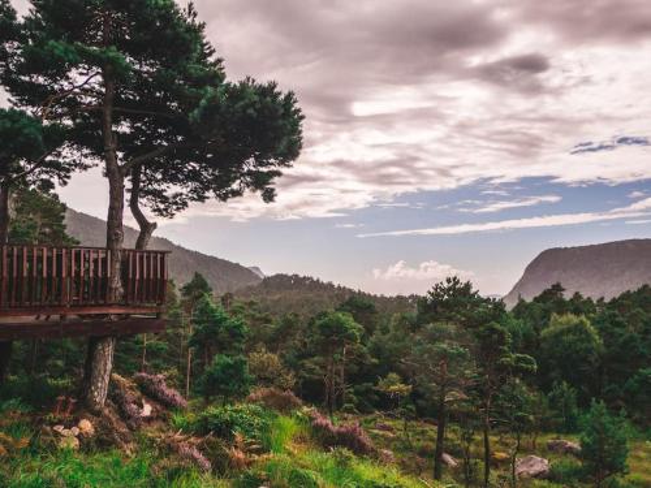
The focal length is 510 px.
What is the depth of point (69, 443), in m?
9.547
